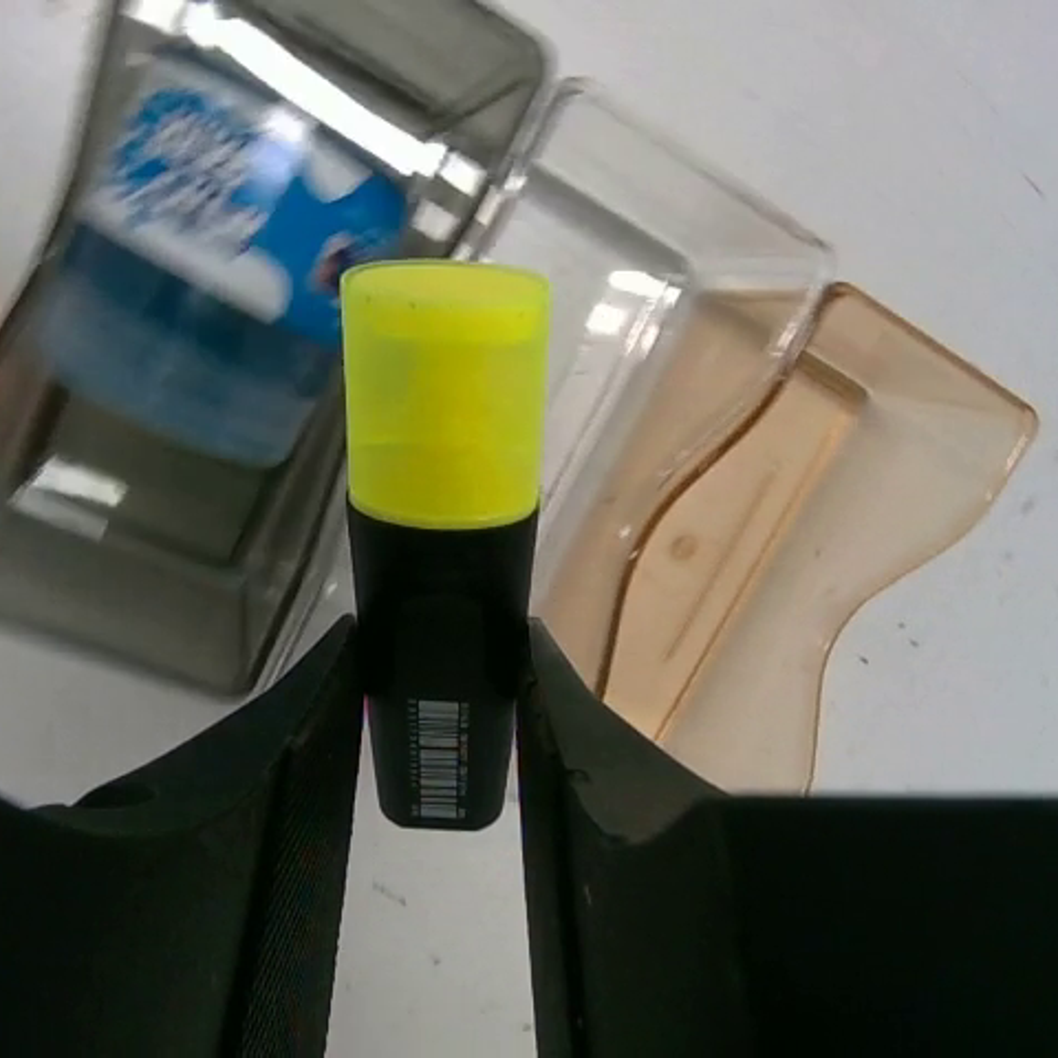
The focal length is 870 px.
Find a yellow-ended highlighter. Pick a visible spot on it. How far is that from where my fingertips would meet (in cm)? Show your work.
Where the fingertips would meet: at (442, 638), depth ~ 14.9 cm
Yellow-ended highlighter: at (441, 336), depth ~ 10.6 cm
Ahead = object depth - fingertip depth = 10.6 - 14.9 = -4.3 cm
Right of the fingertips ~ 0.2 cm
Down from the fingertips ~ -4.2 cm
Total distance = sqrt(ahead**2 + right**2 + down**2) = sqrt((-4.3)**2 + 0.2**2 + (-4.2)**2) = 6.0 cm
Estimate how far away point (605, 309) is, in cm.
26.0
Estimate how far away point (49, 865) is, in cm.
4.2
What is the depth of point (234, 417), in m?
0.19
